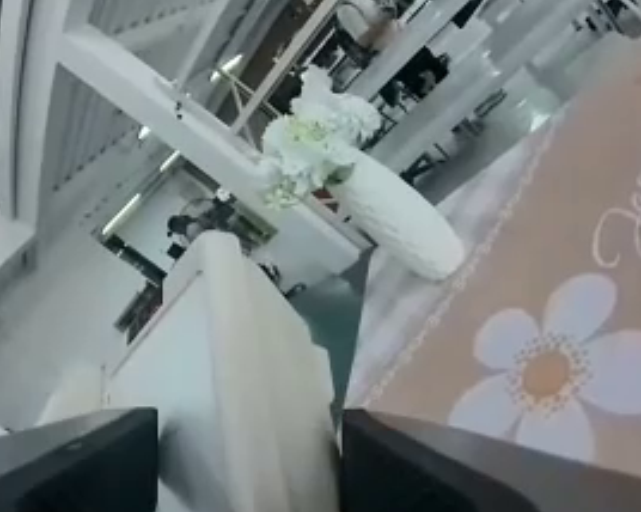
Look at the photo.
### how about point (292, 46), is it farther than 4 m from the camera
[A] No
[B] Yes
[A] No

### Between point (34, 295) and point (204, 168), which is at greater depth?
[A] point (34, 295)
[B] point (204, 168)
[A] point (34, 295)

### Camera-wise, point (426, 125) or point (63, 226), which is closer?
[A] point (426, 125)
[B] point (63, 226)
[A] point (426, 125)

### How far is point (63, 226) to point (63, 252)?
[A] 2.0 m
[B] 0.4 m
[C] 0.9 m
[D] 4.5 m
[B] 0.4 m

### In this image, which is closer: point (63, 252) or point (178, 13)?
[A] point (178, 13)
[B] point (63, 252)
[A] point (178, 13)

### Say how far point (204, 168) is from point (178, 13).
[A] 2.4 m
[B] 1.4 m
[A] 2.4 m

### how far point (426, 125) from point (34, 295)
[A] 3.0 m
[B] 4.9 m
[B] 4.9 m

